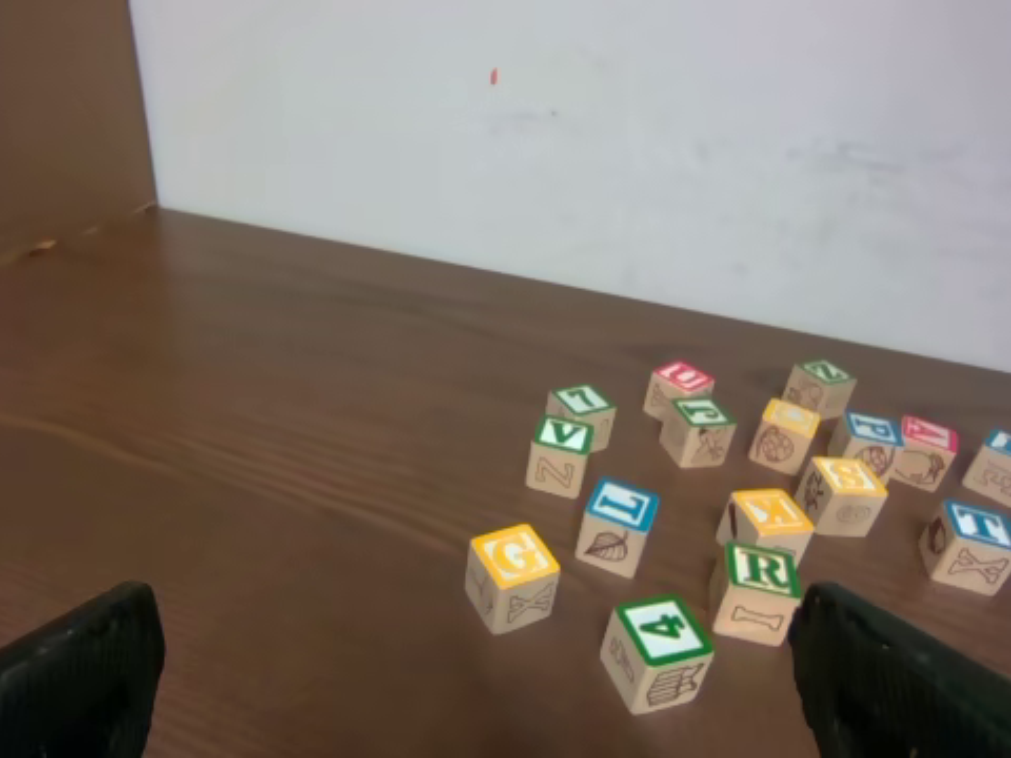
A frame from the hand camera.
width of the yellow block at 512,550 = 2.8 centimeters.
